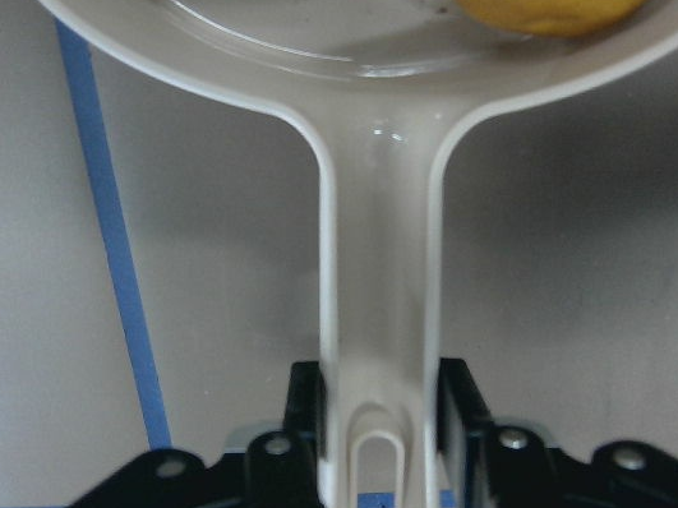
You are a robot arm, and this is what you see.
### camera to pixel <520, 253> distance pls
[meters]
I'd say 0.223 meters.

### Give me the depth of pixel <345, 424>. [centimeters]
Depth: 15.7 centimeters.

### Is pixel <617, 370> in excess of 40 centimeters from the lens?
No.

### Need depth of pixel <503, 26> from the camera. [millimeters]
165 millimeters.

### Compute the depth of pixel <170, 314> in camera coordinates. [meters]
Around 0.236 meters.

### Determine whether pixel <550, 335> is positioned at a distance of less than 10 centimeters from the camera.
No.

